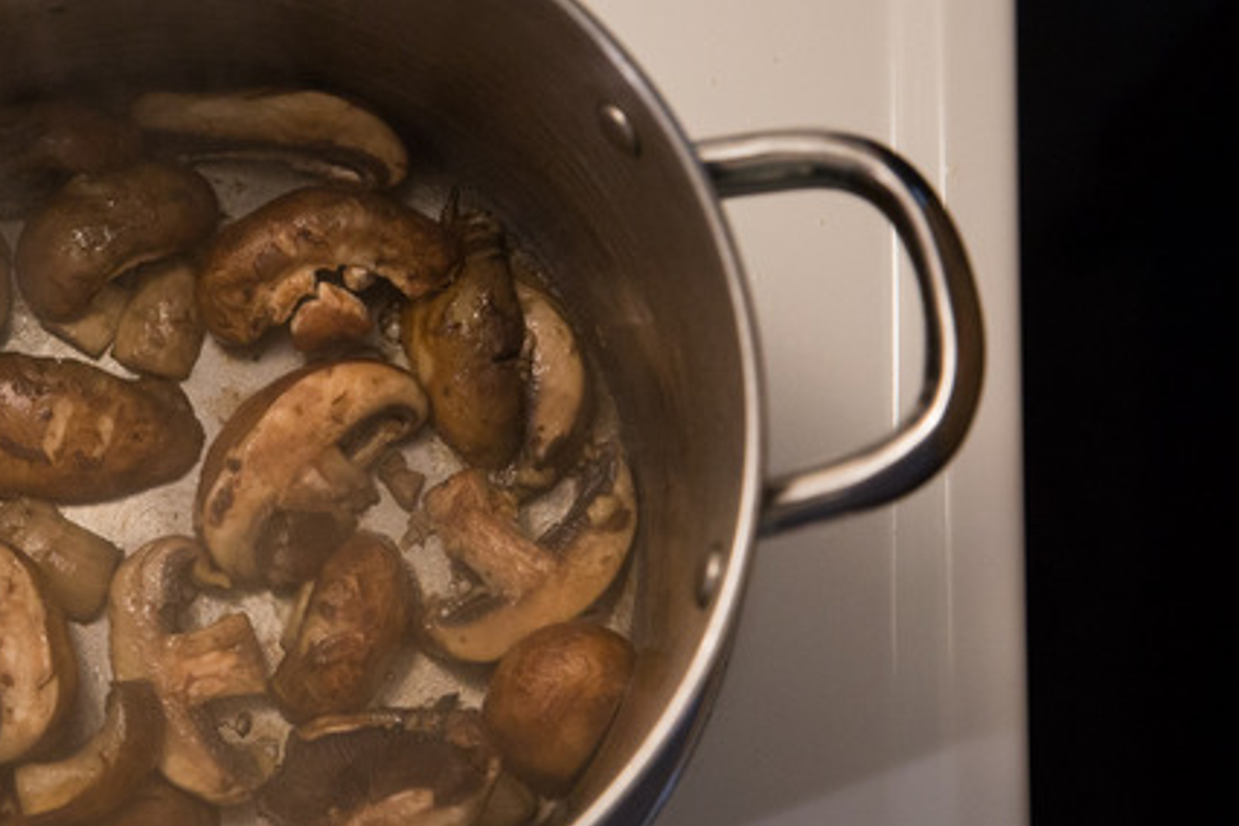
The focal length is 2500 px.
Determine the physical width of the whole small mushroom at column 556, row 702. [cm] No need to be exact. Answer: I'd put it at 4 cm.
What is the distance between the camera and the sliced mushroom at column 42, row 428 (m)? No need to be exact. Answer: About 0.57 m.
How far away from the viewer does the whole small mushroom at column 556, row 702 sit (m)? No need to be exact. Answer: Estimated at 0.53 m.
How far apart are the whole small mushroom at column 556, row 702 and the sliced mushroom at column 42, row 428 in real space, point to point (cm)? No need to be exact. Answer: Looks like 13 cm.
